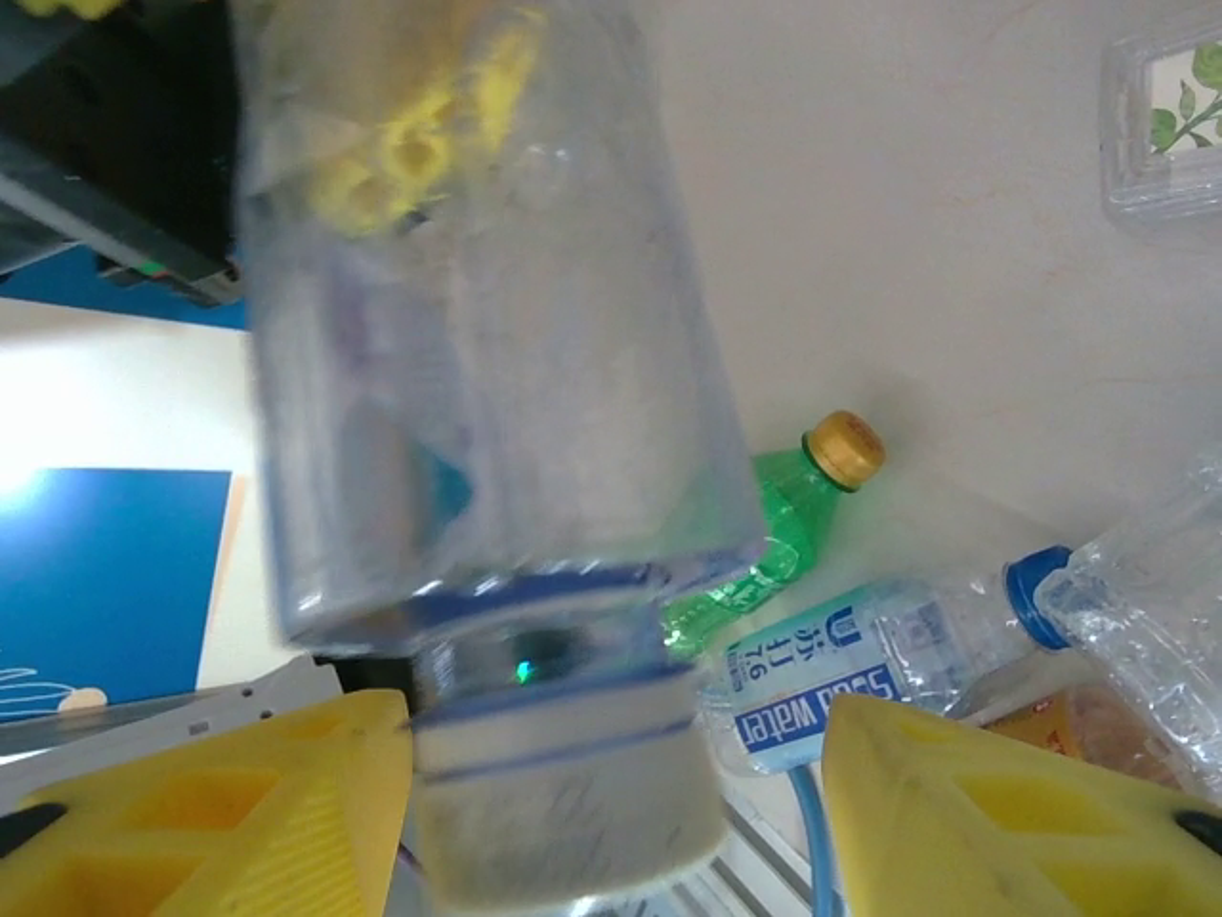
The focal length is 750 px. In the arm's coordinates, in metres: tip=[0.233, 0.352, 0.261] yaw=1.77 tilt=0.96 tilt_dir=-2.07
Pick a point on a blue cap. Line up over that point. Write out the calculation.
Blue cap: at (1024, 574)
Spot straight below the gripper: (1072, 614)
Offset right in the picture ≈ -0.023 m
Offset up in the picture ≈ 0.010 m
Picture right, in the arm's axes = (cos(yaw), sin(yaw)) = (cos(1.77), sin(1.77)) = (-0.198, 0.980)
Picture up, in the arm's axes = (-sin(yaw), cos(yaw)) = (-0.980, -0.198)
Move = offset right × picture right + offset up × picture up = -0.023 × (-0.198, 0.980) + 0.010 × (-0.980, -0.198) = (-0.005, -0.025) m
Goal = tip + move = (0.233, 0.352) + (-0.005, -0.025) = (0.228, 0.327) m
Length of the move = √((-0.005)² + (-0.025)²) = 0.025 m
Already lined up (within 0.02 m)? 0.025 ≥ 0.02, so no
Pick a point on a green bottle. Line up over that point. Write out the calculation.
Green bottle: at (804, 482)
Spot straight below the gripper: (1072, 614)
Offset right in the picture ≈ -0.106 m
Offset up in the picture ≈ 0.043 m
Picture right, in the arm's axes = (cos(yaw), sin(yaw)) = (cos(1.77), sin(1.77)) = (-0.198, 0.980)
Picture up, in the arm's axes = (-sin(yaw), cos(yaw)) = (-0.980, -0.198)
Move = offset right × picture right + offset up × picture up = -0.106 × (-0.198, 0.980) + 0.043 × (-0.980, -0.198) = (-0.021, -0.112) m
Goal = tip + move = (0.233, 0.352) + (-0.021, -0.112) = (0.212, 0.240) m
Length of the move = √((-0.021)² + (-0.112)²) = 0.114 m
Already lined up (within 0.02 m)? 0.114 ≥ 0.02, so no
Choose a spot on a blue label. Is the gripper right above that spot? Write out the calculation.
Blue label: at (795, 717)
Spot straight below the gripper: (1072, 614)
Offset right in the picture ≈ -0.103 m
Offset up in the picture ≈ -0.050 m
Picture right, in the arm's axes = (cos(yaw), sin(yaw)) = (cos(1.77), sin(1.77)) = (-0.198, 0.980)
Picture up, in the arm's axes = (-sin(yaw), cos(yaw)) = (-0.980, -0.198)
Move = offset right × picture right + offset up × picture up = -0.103 × (-0.198, 0.980) + (-0.050) × (-0.980, -0.198) = (0.069, -0.091) m
Goal = tip + move = (0.233, 0.352) + (0.069, -0.091) = (0.302, 0.261) m
Length of the move = √(0.069² + (-0.091)²) = 0.114 m
Lined up (within 0.02 m)? 0.114 ≥ 0.02, so no
